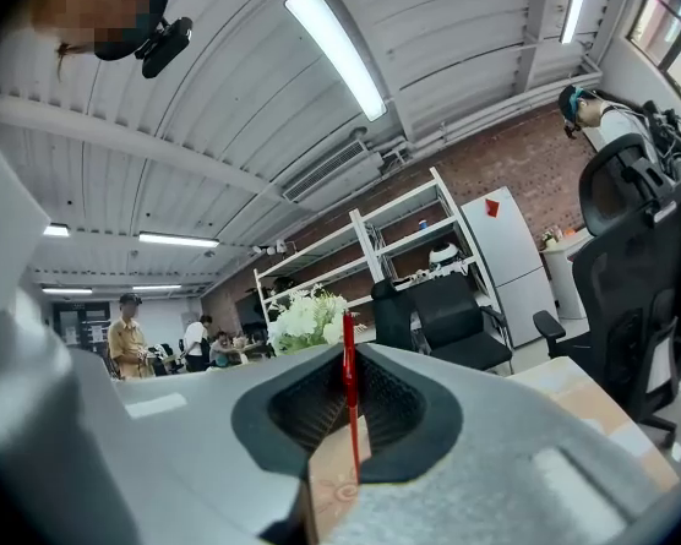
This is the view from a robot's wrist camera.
Need depth of pixel (273,227) from the camera. (Unit: cm)
349 cm

Need depth of pixel (272,208) from the camera. (Unit: cm)
294 cm

Need depth of pixel (230,283) from the camera. (Unit: cm)
436 cm

Need depth of pixel (473,243) from the camera. (Unit: cm)
139 cm

Need depth of pixel (395,217) from the camera. (Unit: cm)
221 cm

